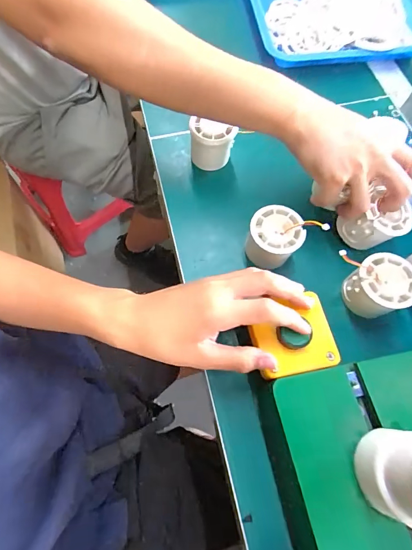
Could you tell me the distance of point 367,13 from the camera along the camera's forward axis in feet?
1.832

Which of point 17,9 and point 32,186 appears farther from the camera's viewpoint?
point 32,186

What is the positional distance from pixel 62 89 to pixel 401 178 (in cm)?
65.3

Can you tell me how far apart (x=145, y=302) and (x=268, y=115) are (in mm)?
213

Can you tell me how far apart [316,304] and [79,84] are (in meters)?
0.681

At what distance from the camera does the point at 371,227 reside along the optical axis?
38.4 cm

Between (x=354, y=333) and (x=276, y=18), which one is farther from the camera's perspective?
(x=276, y=18)

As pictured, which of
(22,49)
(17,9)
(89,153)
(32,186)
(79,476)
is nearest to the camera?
(17,9)

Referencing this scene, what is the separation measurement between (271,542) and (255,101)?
0.396 metres

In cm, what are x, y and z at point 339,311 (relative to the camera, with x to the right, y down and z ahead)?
(14.2, 3.7, 40.9)

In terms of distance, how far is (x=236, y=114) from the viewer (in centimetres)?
34.4

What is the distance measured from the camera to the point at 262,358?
30.8 cm

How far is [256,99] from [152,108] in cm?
59.1

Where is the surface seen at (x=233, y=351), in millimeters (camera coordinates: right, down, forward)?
(21, 63, 308)

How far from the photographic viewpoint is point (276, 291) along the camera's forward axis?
1.041 ft

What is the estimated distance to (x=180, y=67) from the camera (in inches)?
11.92

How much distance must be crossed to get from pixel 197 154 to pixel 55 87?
42.6 centimetres

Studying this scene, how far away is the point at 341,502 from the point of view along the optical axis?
0.977 ft

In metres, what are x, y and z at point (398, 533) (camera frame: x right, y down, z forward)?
(0.135, 0.184, 0.288)

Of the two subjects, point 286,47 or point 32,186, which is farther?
point 32,186

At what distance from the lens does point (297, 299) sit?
32.7cm

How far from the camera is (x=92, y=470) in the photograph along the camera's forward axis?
418mm

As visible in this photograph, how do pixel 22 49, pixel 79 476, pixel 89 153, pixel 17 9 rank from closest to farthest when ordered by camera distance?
pixel 17 9 < pixel 79 476 < pixel 22 49 < pixel 89 153
